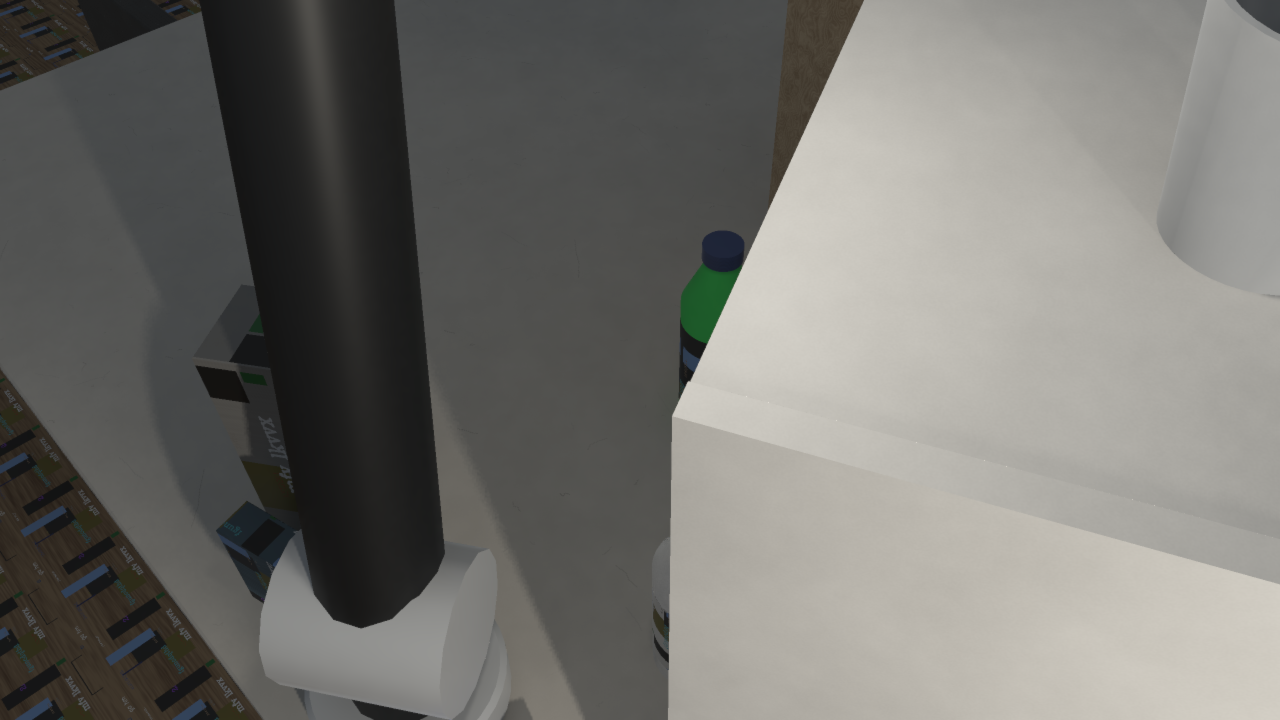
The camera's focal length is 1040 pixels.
From the viewpoint of this photo, the spot at pixel column 778, row 142 is 93.4 centimetres away.
The real-world distance between the spot at pixel column 1031, row 43 and the spot at pixel column 3, row 452 is approximately 216.4 centimetres.
In this image, the depth of the spot at pixel column 228, row 385 is roughly 64.2 centimetres.
Measured in 3D, the distance from the spot at pixel column 221, row 503 to the spot at pixel column 228, row 385 is 20.4 centimetres.
When the spot at pixel column 221, row 503 and the spot at pixel column 652, row 11 are compared by camera distance, the farther is the spot at pixel column 652, row 11.
The distance between the lens and the spot at pixel column 515, row 170 is 109.2 centimetres.
